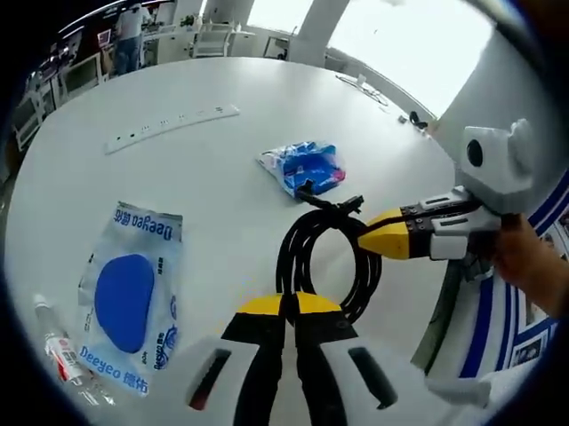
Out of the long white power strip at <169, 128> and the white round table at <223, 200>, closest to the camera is the white round table.
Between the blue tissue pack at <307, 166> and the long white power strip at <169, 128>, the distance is 27.1 centimetres.
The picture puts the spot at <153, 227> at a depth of 16.4 centimetres.
